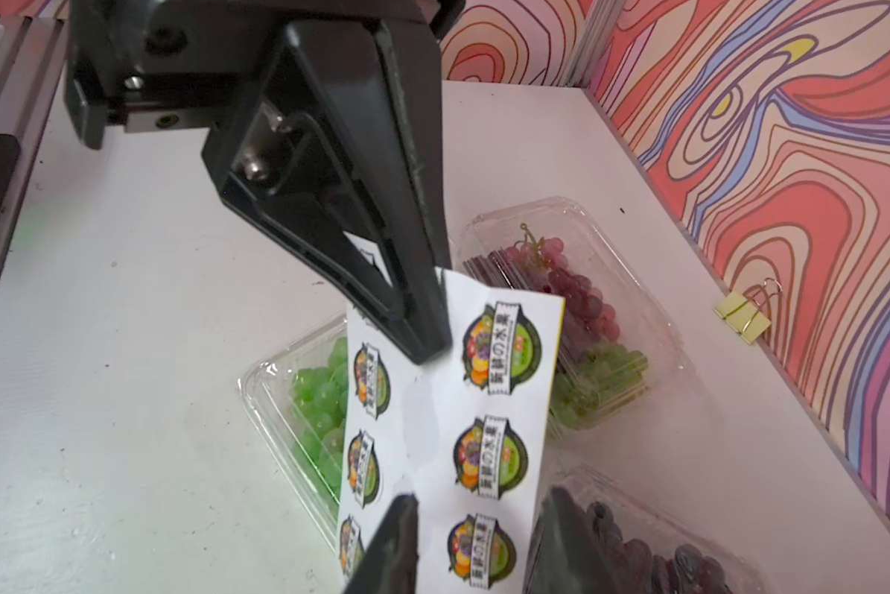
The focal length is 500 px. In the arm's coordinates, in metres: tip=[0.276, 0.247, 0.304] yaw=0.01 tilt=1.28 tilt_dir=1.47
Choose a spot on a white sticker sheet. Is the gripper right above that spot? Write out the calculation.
White sticker sheet: pixel (447, 420)
Where the gripper would land: (422, 588)
Gap right in the picture ~ -0.003 m
Gap up in the picture ~ 0.030 m
Picture right, in the arm's axes = (cos(yaw), sin(yaw)) = (cos(0.01), sin(0.01)) = (1.000, 0.010)
Picture up, in the arm's axes = (-sin(yaw), cos(yaw)) = (-0.010, 1.000)
Move = gap right * picture right + gap up * picture up = -0.003 * (1.000, 0.010) + 0.030 * (-0.010, 1.000) = (-0.003, 0.030) m
Goal = tip + move = (0.276, 0.247) + (-0.003, 0.030) = (0.273, 0.277) m
Length of the move = sqrt((-0.003)**2 + 0.030**2) = 0.030 m
Lined up (within 0.02 m)? 0.030 >= 0.02, so no
